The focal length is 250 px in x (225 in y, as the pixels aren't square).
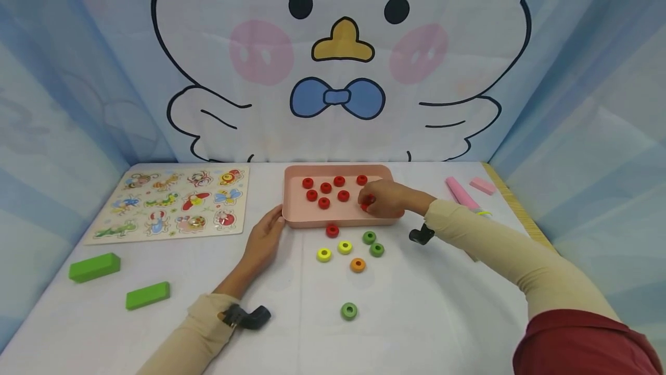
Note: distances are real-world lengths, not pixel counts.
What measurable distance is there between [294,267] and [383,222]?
229 millimetres

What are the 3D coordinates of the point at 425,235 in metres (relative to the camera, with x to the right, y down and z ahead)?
(0.176, 0.094, 0.470)

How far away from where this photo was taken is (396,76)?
20.56 inches

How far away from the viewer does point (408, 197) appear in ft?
1.521

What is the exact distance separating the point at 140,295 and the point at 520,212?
836 mm

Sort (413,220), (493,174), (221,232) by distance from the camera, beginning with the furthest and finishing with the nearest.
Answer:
(493,174) > (413,220) > (221,232)

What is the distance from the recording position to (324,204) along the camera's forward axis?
1.926 ft

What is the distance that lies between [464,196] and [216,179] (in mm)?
622

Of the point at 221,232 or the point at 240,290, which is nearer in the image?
the point at 240,290

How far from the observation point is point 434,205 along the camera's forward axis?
1.428 ft

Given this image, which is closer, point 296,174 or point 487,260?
point 487,260

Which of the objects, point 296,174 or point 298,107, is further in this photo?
point 296,174

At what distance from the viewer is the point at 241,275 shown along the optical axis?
16.91 inches

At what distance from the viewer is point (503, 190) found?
26.93 inches

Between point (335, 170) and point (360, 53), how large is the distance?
0.295 metres

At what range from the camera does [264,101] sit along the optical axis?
540 mm

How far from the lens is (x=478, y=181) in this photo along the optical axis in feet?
2.234

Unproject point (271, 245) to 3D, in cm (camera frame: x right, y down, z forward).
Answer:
(-11.1, 11.6, 46.9)

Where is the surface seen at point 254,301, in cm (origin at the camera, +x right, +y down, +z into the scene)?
(-13.6, 21.7, 44.5)

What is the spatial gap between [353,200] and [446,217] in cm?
24.9

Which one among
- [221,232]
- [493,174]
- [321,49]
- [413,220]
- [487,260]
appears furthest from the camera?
[493,174]

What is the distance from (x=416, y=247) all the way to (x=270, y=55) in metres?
0.508

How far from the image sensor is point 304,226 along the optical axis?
56.1 cm
